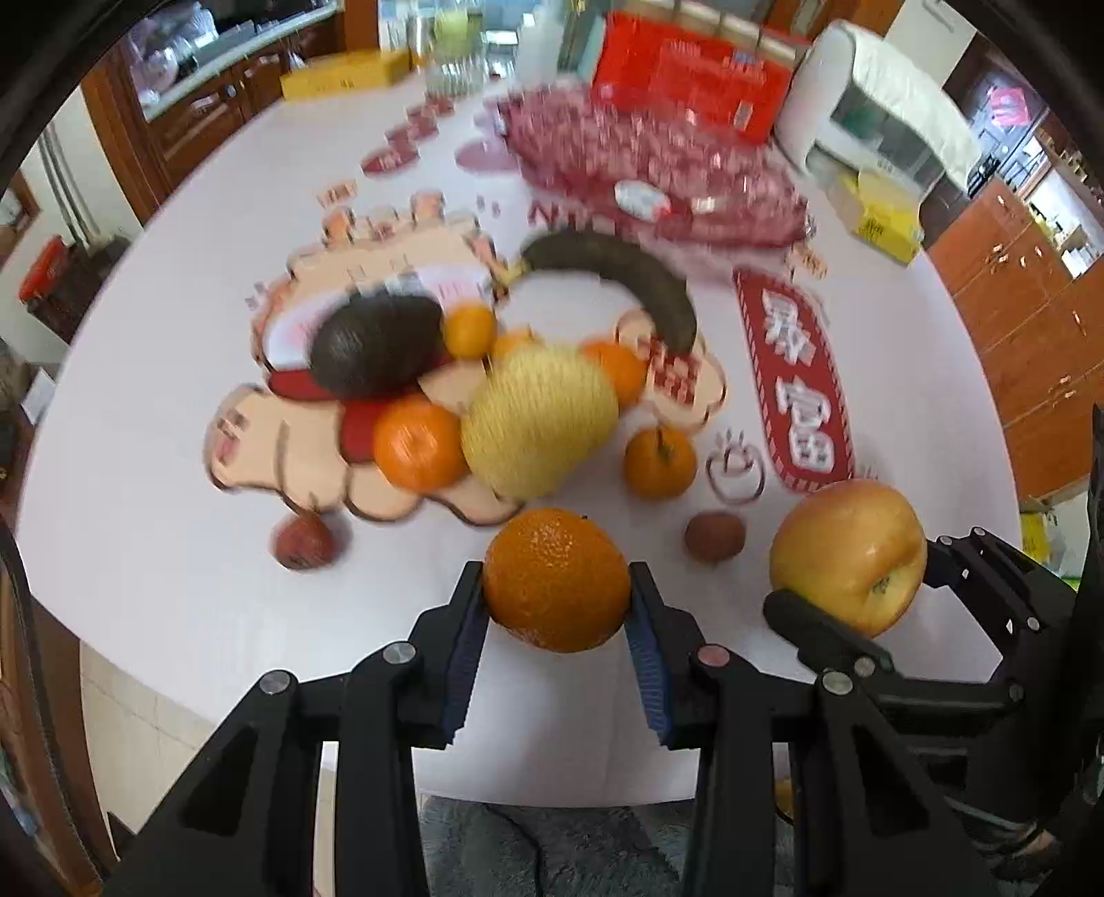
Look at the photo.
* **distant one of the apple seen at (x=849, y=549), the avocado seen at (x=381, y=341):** the avocado
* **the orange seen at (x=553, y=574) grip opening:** 1.5 inches
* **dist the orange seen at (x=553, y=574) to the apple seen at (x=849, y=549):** 3.8 inches
